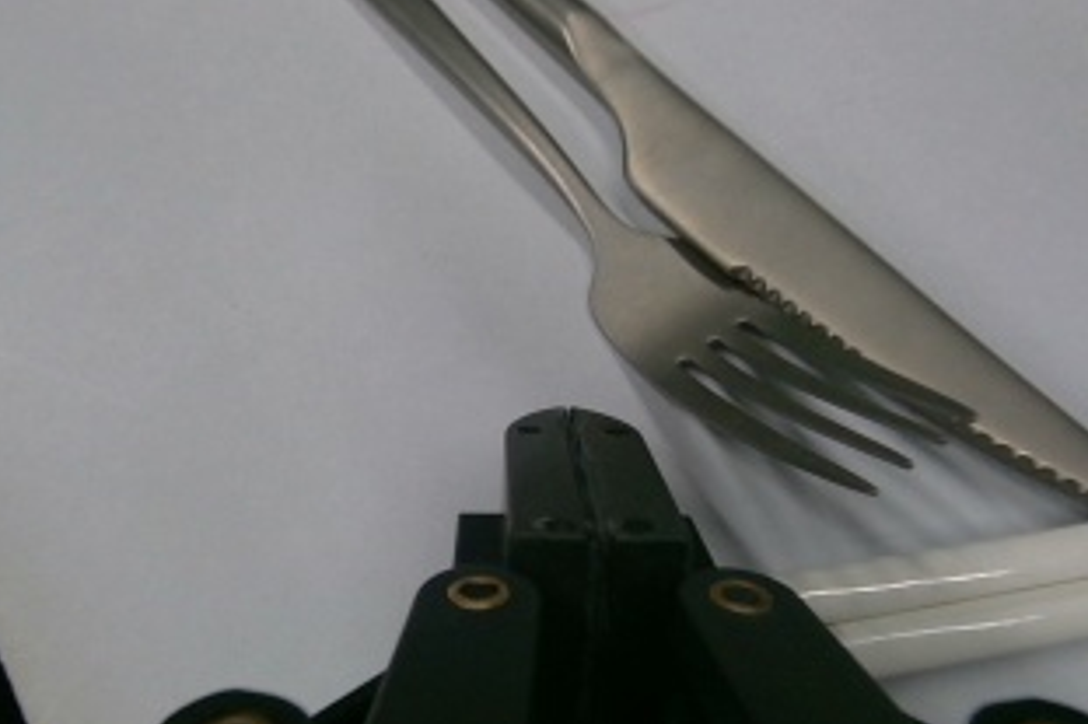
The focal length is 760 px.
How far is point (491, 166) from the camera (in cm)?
14.0
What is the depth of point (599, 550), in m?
0.07
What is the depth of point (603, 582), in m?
0.07
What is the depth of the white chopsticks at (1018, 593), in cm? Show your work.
Actual span ≈ 1.4 cm
Opposite edges: (1009, 540), (1028, 647)
Span in the image = sqrt((1028 - 1009)^2 + (647 - 540)^2) = 109 px
Distance from the camera = focal length * actual span / span in the image = 760 * 1.4 / 109 = 9.8 cm
